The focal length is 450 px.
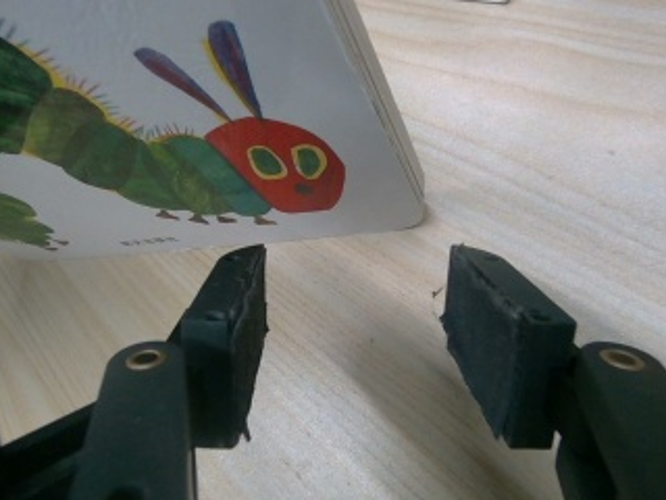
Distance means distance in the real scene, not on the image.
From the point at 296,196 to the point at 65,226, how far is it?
0.091 m

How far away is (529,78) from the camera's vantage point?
0.141 metres

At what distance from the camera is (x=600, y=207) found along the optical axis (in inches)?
4.72

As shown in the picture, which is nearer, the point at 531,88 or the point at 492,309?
the point at 492,309

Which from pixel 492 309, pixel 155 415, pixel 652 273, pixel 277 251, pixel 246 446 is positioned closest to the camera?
pixel 155 415

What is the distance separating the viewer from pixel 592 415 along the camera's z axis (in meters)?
0.062

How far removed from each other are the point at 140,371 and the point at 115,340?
117mm

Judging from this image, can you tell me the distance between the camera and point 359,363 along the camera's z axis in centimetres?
12.8

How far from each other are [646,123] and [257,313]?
115mm

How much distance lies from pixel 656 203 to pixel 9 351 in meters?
0.234

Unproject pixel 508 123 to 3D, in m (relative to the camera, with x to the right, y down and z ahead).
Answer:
(0.053, -0.038, 0.138)

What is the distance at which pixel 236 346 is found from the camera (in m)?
0.069

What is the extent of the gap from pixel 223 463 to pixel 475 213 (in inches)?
4.09

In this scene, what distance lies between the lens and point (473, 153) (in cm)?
13.9

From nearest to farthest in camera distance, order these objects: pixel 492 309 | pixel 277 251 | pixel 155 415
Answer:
pixel 155 415, pixel 492 309, pixel 277 251

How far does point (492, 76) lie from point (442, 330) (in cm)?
8.4

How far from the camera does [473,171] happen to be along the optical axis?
137 millimetres

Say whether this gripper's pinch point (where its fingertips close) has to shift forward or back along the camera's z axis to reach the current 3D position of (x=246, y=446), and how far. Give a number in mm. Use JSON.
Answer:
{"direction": "forward", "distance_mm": 19}

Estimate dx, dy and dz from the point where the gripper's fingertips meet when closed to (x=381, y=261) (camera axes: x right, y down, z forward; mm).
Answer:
(10, -3, 25)

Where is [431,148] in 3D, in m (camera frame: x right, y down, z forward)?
(0.031, -0.032, 0.145)

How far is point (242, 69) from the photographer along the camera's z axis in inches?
3.13

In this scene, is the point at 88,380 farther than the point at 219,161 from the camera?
Yes

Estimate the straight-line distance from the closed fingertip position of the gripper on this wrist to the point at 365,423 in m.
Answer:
0.041

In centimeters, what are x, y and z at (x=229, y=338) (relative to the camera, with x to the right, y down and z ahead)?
(-1.5, 1.3, 6.7)

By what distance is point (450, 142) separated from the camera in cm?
14.3

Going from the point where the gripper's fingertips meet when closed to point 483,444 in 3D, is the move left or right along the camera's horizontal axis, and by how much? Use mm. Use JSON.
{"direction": "right", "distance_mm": 31}

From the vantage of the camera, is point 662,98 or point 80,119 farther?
point 662,98
